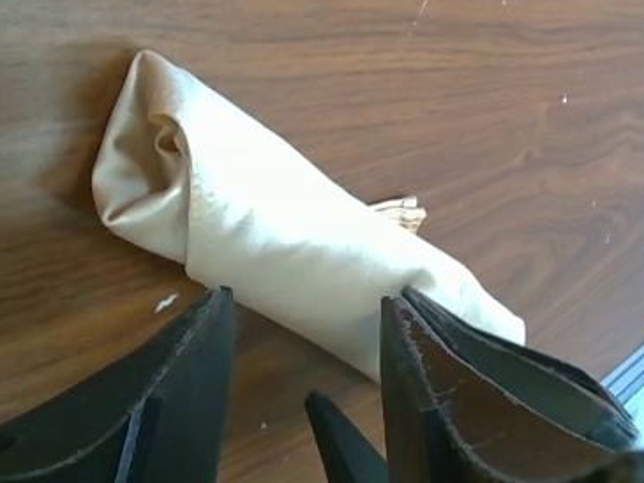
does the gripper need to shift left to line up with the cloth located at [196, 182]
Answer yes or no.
yes
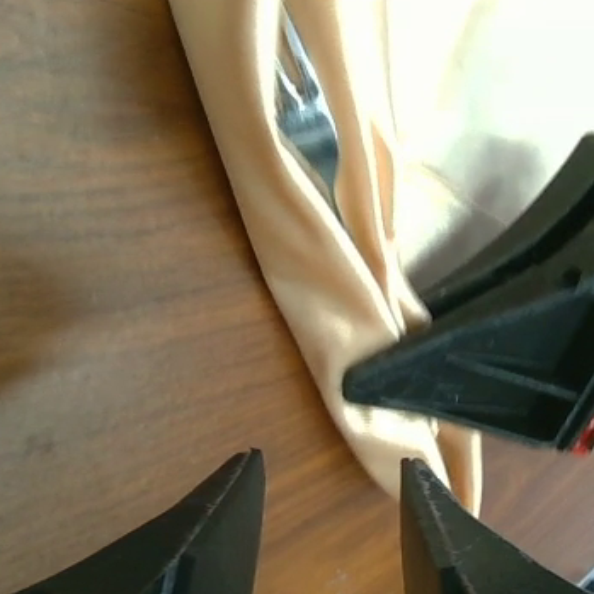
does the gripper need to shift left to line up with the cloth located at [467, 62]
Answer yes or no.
no
